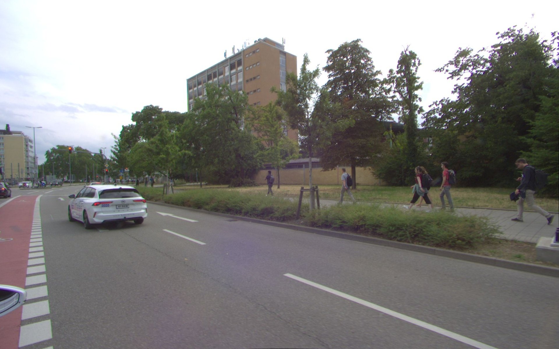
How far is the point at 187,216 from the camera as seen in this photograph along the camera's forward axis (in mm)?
12413

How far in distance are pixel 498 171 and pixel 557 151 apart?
11.9 metres

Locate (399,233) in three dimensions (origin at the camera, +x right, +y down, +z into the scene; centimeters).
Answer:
(275, 120, 659)

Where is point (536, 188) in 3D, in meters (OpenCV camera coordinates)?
(6.95, 0.21, 7.75)

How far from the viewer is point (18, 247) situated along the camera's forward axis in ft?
22.0

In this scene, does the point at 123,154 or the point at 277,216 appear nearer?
the point at 277,216

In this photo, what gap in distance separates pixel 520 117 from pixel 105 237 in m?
25.2

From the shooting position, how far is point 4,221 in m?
11.2

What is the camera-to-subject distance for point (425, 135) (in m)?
22.3

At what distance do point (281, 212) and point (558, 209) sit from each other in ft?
30.4

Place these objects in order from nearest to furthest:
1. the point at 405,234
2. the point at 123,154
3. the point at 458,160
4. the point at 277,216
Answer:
1. the point at 405,234
2. the point at 277,216
3. the point at 458,160
4. the point at 123,154

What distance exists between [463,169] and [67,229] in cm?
2497

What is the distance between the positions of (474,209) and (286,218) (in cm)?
704

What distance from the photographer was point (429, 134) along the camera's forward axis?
22.4m

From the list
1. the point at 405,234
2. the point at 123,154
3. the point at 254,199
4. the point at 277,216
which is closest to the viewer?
the point at 405,234

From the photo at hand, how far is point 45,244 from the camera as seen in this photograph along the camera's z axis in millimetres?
7037

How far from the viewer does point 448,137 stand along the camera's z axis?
23413 mm

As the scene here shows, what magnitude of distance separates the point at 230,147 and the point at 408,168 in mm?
18202

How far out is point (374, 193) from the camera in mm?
18999

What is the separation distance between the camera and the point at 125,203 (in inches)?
360

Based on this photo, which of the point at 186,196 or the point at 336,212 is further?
the point at 186,196

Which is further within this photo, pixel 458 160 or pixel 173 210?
pixel 458 160

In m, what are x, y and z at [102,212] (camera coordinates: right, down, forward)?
(-5.43, 0.96, 8.72)
